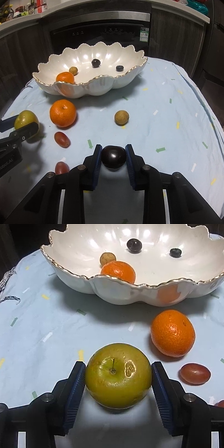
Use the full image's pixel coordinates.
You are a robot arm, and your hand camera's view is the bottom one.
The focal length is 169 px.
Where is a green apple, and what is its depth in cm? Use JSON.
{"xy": [119, 375], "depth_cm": 10.0}
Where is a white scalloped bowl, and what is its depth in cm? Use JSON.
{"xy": [200, 288], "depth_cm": 15.6}
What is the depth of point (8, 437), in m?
0.050
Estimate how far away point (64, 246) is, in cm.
24.5
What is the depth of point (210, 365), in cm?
14.9
